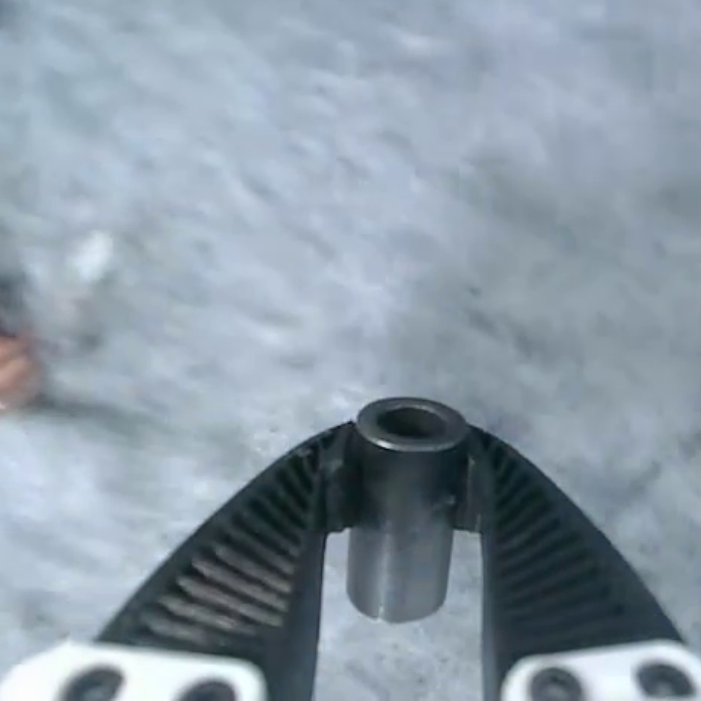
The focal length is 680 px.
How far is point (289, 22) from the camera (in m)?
0.109
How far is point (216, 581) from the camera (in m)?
0.086
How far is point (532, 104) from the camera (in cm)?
11.3
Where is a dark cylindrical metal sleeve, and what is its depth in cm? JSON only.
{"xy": [409, 441], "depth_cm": 10.9}
